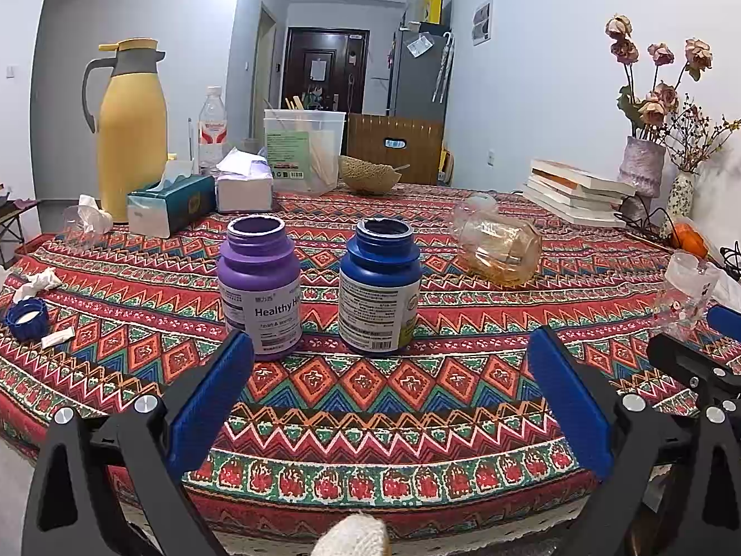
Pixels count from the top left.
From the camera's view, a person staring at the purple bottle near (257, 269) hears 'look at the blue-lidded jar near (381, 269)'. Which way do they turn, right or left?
Right

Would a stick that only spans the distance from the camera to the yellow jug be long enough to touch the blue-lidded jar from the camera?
Yes

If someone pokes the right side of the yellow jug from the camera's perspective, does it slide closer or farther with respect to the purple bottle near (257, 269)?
Farther

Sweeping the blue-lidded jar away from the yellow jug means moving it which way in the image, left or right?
Right

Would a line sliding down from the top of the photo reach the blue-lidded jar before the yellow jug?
No

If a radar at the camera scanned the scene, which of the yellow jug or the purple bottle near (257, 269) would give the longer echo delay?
The yellow jug

